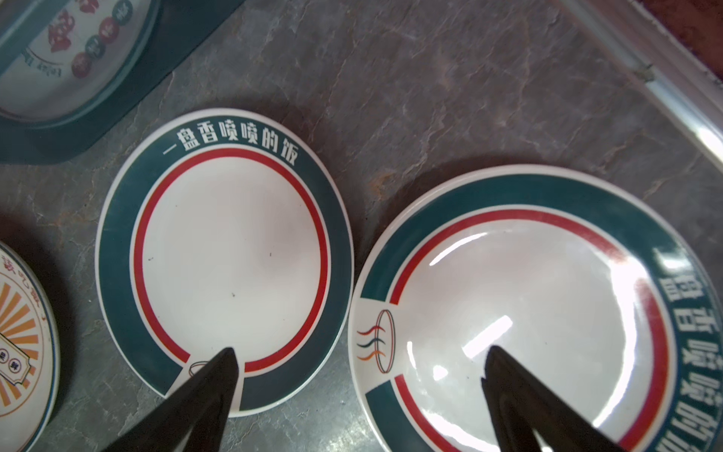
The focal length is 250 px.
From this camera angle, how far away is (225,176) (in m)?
0.173

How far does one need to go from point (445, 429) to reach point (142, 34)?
0.978 ft

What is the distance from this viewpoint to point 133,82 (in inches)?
6.92

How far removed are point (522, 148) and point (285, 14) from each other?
17.7 centimetres

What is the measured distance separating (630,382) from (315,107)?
23.4cm

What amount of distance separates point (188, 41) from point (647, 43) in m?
0.291

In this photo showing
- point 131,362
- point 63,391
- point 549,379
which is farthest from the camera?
point 63,391

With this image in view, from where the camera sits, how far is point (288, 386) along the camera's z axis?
6.10 inches

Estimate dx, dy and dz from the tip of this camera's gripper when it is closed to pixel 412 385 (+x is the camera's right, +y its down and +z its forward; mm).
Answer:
(35, 44, 60)

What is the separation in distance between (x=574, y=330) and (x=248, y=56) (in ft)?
0.861

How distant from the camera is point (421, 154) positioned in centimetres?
16.0

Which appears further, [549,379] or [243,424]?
[243,424]

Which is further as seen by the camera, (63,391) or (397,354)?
(63,391)

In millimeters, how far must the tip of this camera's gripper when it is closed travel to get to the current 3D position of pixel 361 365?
62

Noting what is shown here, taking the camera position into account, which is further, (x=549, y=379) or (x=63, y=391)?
(x=63, y=391)

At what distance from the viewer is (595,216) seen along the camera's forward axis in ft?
0.441

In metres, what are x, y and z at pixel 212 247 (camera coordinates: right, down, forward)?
(-0.101, 0.018, 0.177)

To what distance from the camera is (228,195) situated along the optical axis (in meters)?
0.173

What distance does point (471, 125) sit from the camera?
0.512ft

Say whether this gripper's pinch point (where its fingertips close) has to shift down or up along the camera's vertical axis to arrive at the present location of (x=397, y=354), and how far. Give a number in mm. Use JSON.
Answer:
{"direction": "down", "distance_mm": 27}

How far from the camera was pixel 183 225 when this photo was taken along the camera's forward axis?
0.592ft

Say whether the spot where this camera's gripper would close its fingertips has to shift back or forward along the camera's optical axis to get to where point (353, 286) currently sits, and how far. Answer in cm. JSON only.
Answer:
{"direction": "forward", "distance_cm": 5.7}

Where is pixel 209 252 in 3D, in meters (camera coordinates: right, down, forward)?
(-0.103, 0.022, 0.177)

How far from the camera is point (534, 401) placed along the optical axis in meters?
0.067

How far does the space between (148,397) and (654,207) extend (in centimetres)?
35.2

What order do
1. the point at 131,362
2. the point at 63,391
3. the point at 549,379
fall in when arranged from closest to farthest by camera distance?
the point at 549,379, the point at 131,362, the point at 63,391

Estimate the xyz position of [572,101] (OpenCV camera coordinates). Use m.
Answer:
(0.126, -0.065, 0.148)
